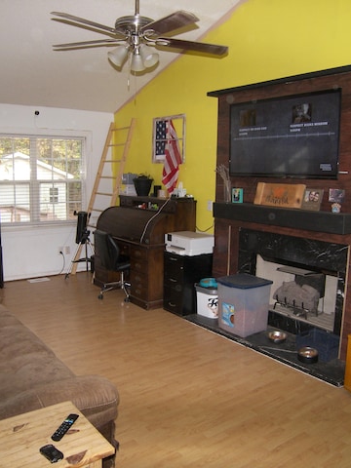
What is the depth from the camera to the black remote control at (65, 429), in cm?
159.9
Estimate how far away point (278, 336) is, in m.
3.917
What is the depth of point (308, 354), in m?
3.488
